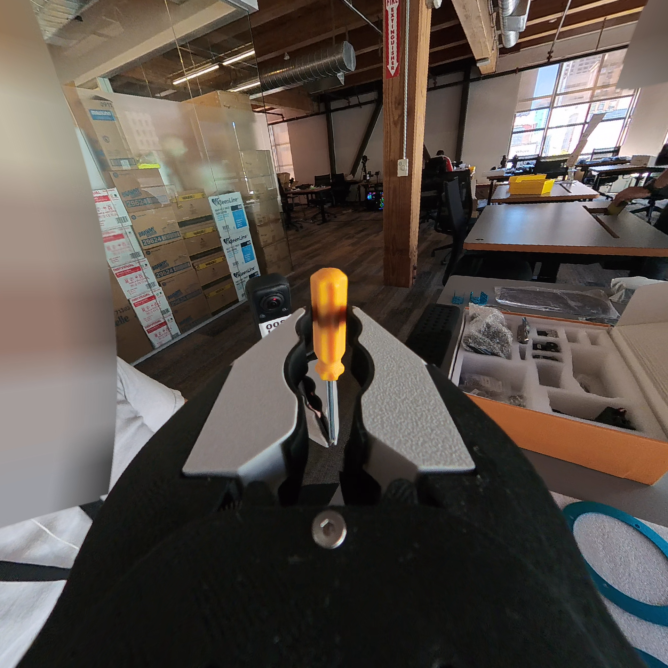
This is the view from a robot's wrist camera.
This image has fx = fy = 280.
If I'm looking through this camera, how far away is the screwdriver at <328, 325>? Approx. 5.6 inches
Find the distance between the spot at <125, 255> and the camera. Approx. 78.1 inches
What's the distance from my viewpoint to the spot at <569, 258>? Approx. 48.1 inches
